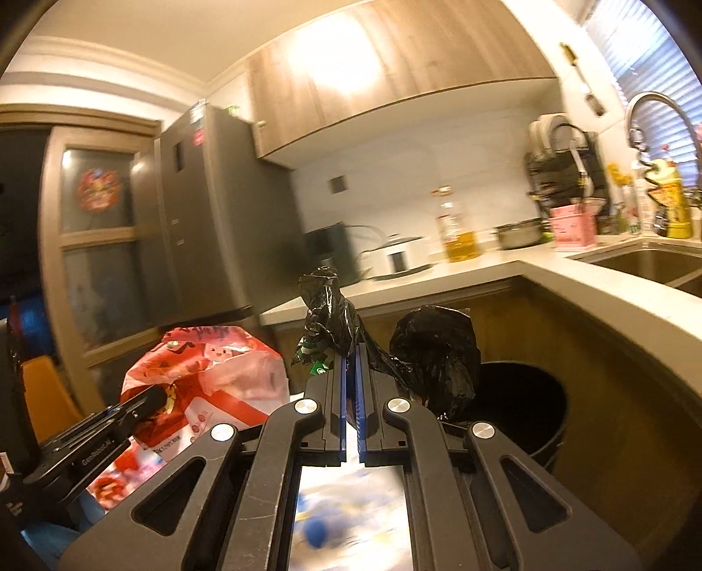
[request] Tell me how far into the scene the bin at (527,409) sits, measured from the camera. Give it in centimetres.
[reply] 32.3 centimetres
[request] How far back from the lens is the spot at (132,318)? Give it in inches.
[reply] 45.5 inches
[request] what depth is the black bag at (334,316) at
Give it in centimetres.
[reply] 13.3 centimetres
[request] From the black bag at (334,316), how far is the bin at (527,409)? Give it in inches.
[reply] 15.1 inches
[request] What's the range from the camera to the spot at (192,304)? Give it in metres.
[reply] 1.047 metres
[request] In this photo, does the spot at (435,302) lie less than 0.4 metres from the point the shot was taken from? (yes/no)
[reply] no
